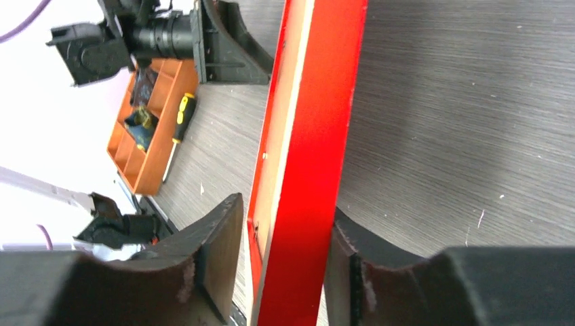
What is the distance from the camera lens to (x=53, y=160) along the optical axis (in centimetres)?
72.7

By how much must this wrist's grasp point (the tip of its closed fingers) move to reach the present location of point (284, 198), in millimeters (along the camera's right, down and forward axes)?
(3, -7, -45)

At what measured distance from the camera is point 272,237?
0.343ft

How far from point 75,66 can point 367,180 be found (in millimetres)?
379

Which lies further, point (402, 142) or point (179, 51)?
point (179, 51)

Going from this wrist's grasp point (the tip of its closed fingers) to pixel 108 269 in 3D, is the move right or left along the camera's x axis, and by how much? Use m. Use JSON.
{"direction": "left", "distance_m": 0.022}

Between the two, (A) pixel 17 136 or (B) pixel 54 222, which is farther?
(A) pixel 17 136

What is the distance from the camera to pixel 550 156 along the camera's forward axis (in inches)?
9.06

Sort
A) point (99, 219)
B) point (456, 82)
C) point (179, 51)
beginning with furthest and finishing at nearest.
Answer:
point (99, 219) → point (179, 51) → point (456, 82)

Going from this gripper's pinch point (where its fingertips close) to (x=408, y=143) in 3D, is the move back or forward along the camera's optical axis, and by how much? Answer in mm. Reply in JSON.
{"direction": "forward", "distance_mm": 156}

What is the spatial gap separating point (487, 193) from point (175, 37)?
397mm

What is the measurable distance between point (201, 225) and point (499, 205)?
25.6cm

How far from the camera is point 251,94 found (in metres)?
0.494

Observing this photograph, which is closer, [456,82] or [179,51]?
[456,82]

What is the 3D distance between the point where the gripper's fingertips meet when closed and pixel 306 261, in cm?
4.6

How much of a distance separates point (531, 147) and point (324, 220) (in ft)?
0.760

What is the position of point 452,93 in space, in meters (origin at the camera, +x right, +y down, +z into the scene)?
(0.166, -0.072, 0.286)

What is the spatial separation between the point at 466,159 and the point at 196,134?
18.62 inches

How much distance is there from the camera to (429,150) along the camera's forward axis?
29.1cm

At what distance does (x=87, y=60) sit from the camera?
360 millimetres

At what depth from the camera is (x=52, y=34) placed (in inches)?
13.91

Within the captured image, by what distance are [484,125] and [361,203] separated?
13.9 cm

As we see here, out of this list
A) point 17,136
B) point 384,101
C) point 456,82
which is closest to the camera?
point 456,82

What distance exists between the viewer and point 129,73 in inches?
29.91

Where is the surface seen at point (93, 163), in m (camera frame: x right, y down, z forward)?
(-0.515, -0.009, 0.789)

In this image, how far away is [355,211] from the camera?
0.332 m

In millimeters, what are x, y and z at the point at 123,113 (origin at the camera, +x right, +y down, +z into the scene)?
(-424, -141, 769)
